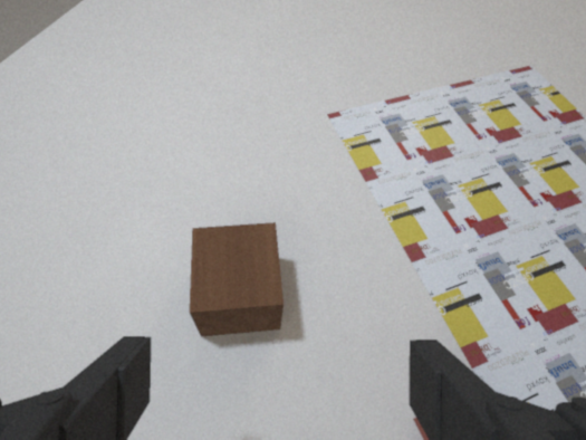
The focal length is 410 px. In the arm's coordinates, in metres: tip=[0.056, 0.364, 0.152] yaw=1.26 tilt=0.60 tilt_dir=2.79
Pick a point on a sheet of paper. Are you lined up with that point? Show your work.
Sheet of paper: pixel (516, 232)
Going straight down, the gripper lands at: (273, 411)
Gap right in the picture ≈ 0.162 m
Gap up in the picture ≈ 0.108 m
Picture right, in the arm's axes = (cos(yaw), sin(yaw)) = (cos(1.26), sin(1.26)) = (0.306, 0.952)
Picture up, in the arm's axes = (-sin(yaw), cos(yaw)) = (-0.952, 0.306)
Move = gap right × picture right + gap up × picture up = 0.162 × (0.306, 0.952) + 0.108 × (-0.952, 0.306) = (-0.053, 0.187) m
New position = tip + move = (0.056, 0.364) + (-0.053, 0.187) = (0.003, 0.551) m
Length of the move = √((-0.053)² + 0.187²) = 0.194 m
Lined up (within 0.02 m)? 0.194 ≥ 0.02, so no
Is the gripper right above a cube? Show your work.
Cube: pixel (236, 279)
Going straight down, the gripper lands at: (273, 411)
Gap right in the picture ≈ -0.020 m
Gap up in the picture ≈ 0.052 m
Picture right, in the arm's axes = (cos(yaw), sin(yaw)) = (cos(1.26), sin(1.26)) = (0.306, 0.952)
Picture up, in the arm's axes = (-sin(yaw), cos(yaw)) = (-0.952, 0.306)
Move = gap right × picture right + gap up × picture up = -0.020 × (0.306, 0.952) + 0.052 × (-0.952, 0.306) = (-0.056, -0.003) m
New position = tip + move = (0.056, 0.364) + (-0.056, -0.003) = (0.000, 0.361) m
Length of the move = √((-0.056)² + (-0.003)²) = 0.056 m
Lined up (within 0.02 m)? 0.056 ≥ 0.02, so no
